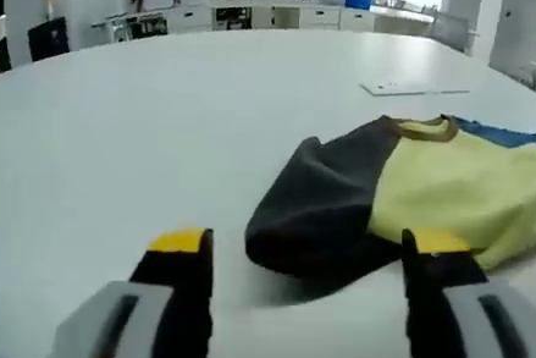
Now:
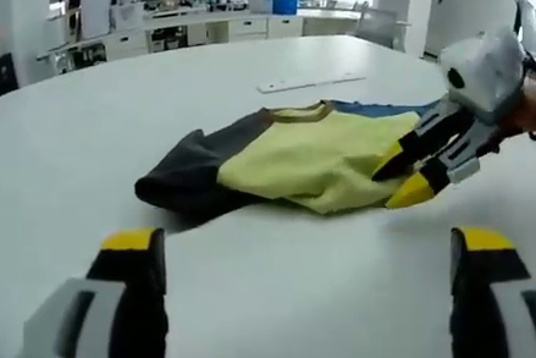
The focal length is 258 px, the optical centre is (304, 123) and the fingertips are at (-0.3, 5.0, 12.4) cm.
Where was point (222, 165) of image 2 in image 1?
[374, 199]
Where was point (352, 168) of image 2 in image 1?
[511, 212]
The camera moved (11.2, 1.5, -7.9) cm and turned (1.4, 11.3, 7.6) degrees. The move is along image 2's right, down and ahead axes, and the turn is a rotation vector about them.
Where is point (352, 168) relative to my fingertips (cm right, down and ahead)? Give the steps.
Same point in image 1: (511, 212)
Lens distortion: too large to triangulate
Depth by eye ~ 27.3 cm
Right of the camera = (x - centre x) * depth / focal length = (352 - 304) * 27.3 / 258 = 5.1 cm
Down from the camera = (y - centre y) * depth / focal length = (168 - 123) * 27.3 / 258 = 4.8 cm
From the fingertips = (right, down, depth) - fingertips = (5.1, 4.8, 27.3) - (-0.3, 5.0, 12.4) = (5.4, -0.2, 14.9) cm
If I closed now, would that point be between the fingertips? no
